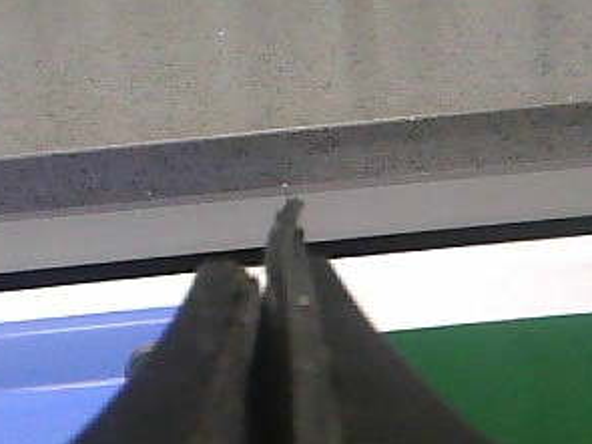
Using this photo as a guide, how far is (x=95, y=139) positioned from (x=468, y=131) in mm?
231

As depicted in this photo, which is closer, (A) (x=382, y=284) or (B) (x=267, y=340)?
(B) (x=267, y=340)

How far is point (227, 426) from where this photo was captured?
0.287 feet

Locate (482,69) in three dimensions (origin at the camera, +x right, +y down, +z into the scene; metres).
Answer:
(0.126, -0.102, 0.659)

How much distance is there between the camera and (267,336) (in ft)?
0.375

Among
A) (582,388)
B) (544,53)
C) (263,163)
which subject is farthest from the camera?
(544,53)

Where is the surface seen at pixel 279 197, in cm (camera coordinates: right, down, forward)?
(-1.0, -1.5, 62.6)

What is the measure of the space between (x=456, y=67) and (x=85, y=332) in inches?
11.95

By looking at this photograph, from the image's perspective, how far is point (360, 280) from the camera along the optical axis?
2.054ft

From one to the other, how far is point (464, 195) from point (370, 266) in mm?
75

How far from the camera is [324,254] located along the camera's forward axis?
2.158 feet

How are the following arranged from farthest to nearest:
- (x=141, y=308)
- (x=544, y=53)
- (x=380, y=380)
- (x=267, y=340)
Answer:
(x=544, y=53)
(x=141, y=308)
(x=267, y=340)
(x=380, y=380)

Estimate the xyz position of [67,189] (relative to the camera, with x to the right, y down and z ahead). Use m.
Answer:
(-0.143, -0.020, 0.613)

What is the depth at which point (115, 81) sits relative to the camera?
69.8 centimetres

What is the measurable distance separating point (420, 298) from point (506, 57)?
18.6 centimetres

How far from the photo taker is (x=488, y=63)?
2.194ft

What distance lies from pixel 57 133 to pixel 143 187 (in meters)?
0.068

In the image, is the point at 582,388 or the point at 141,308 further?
the point at 141,308

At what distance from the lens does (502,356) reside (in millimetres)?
442

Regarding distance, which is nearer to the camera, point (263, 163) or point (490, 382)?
point (490, 382)

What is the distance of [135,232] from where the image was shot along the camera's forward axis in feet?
2.096

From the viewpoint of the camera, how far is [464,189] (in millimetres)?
630

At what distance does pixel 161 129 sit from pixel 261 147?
6.7 cm
